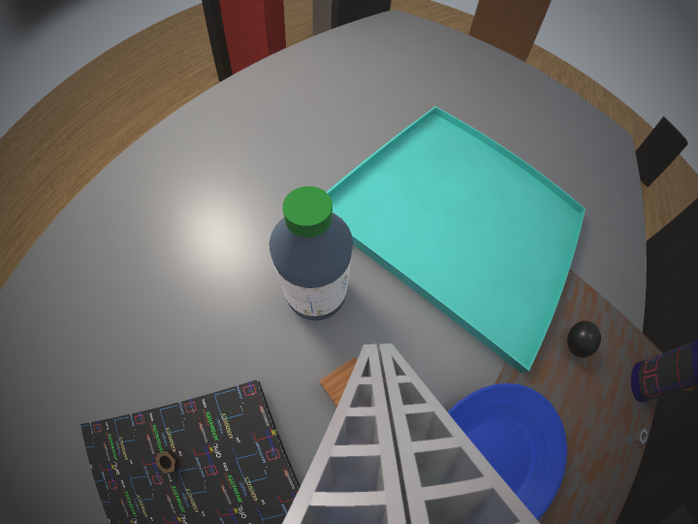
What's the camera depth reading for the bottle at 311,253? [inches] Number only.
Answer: 7.6
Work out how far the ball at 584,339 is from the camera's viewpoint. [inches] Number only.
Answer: 10.0
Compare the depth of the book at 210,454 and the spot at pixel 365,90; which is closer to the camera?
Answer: book at 210,454
